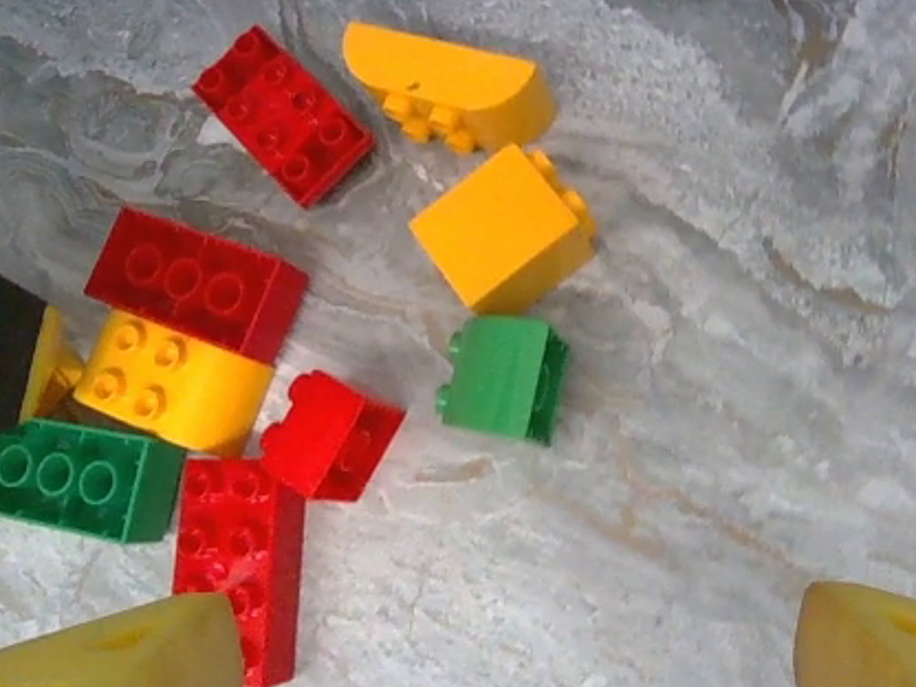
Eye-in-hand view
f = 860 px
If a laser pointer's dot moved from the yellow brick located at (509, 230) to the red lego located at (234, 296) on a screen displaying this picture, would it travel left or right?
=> left
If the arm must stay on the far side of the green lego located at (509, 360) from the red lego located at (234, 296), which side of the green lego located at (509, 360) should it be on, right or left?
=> right
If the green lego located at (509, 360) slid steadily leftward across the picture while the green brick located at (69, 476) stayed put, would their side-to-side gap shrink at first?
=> yes
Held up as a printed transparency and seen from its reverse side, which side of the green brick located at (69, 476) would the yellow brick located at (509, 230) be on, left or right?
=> left
